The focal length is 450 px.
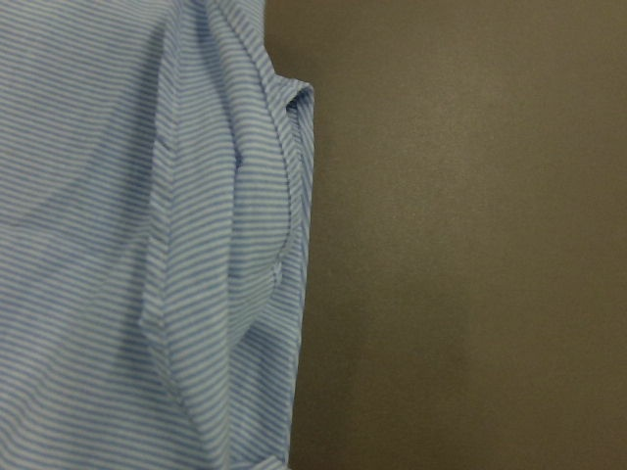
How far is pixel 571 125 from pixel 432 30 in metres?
0.09

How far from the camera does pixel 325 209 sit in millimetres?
200

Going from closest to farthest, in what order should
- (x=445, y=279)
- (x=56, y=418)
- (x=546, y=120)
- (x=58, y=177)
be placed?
(x=56, y=418) → (x=58, y=177) → (x=445, y=279) → (x=546, y=120)

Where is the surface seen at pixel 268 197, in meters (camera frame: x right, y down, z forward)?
(-0.016, -0.013, 0.157)

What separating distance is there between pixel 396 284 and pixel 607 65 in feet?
0.58

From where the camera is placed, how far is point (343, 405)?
18.3 cm

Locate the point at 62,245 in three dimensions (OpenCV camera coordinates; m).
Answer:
(-0.097, 0.005, 0.175)

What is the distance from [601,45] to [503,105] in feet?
0.25

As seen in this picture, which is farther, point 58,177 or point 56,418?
point 58,177

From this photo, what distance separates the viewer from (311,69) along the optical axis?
0.22 metres

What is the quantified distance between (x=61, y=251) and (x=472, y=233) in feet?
0.57

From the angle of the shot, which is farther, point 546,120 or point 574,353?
point 546,120

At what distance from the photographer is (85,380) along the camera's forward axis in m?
0.16

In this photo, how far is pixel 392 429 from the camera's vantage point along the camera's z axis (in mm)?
184

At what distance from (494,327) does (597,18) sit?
18.9 cm

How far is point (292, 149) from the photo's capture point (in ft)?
0.54

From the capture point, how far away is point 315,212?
19.9 centimetres

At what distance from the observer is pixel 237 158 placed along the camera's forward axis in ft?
0.51

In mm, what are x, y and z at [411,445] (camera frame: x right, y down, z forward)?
(39, 86, 184)

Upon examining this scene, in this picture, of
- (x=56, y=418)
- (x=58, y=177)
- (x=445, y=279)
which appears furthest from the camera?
(x=445, y=279)

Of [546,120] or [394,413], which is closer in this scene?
[394,413]

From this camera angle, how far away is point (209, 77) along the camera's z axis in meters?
0.17

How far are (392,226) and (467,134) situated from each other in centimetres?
6.3
